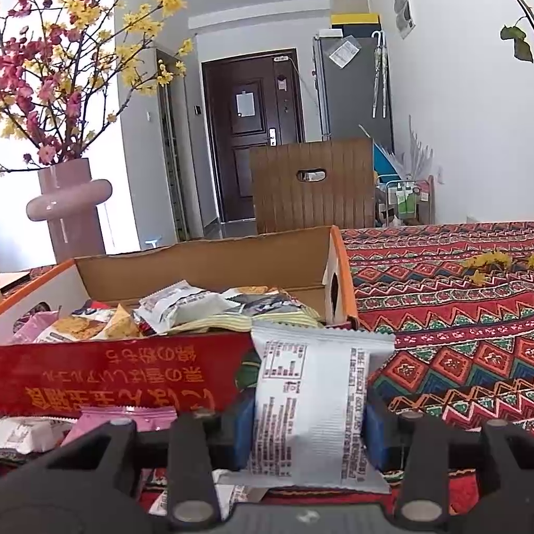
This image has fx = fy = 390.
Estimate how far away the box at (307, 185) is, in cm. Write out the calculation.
Real size: about 38.2 cm
Opposite edges: (253, 188), (374, 182)
Size in the image = sqrt((374 - 253)^2 + (188 - 182)^2) = 121 px
Depth = focal length * real size / size in the image = 390 * 38.2 / 121 = 123.1 cm
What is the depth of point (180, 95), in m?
3.454
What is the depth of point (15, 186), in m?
2.252
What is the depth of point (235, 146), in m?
4.518
